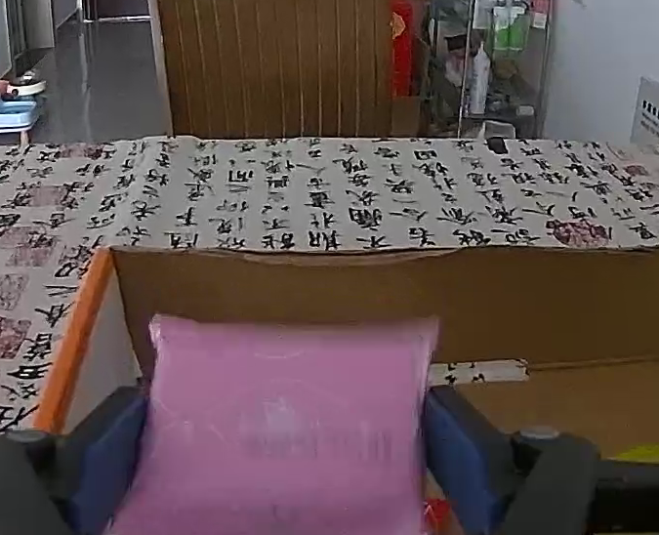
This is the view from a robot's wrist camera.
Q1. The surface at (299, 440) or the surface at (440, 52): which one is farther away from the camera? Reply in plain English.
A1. In this photo, of the surface at (299, 440) and the surface at (440, 52), the more distant one is the surface at (440, 52).

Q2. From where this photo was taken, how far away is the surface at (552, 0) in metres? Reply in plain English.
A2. Looking through the camera, the surface at (552, 0) is about 1.91 metres away.

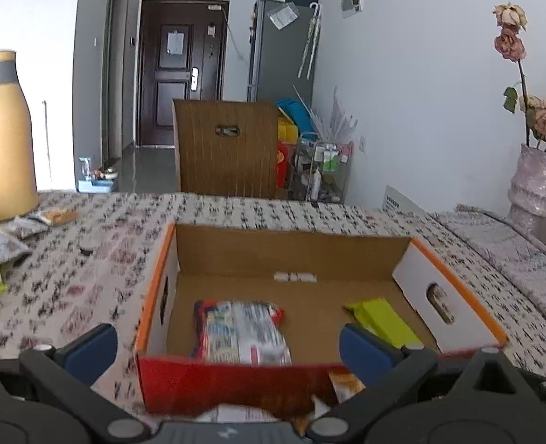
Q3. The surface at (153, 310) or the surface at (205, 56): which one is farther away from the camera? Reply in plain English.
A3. In this photo, of the surface at (153, 310) and the surface at (205, 56), the more distant one is the surface at (205, 56).

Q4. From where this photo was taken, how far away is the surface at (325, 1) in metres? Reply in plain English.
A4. Looking through the camera, the surface at (325, 1) is about 2.55 metres away.

